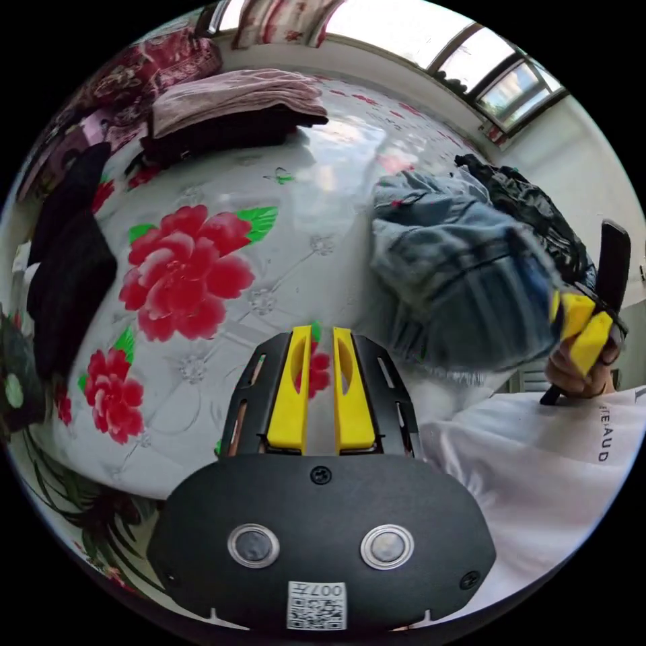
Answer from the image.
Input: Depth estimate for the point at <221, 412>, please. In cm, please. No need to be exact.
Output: 19
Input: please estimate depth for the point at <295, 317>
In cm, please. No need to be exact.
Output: 23
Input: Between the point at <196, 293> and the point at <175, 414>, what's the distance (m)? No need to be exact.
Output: 0.15
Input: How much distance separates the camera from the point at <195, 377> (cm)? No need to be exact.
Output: 19
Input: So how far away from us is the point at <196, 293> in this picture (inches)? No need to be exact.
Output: 8
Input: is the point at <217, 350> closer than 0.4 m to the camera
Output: yes
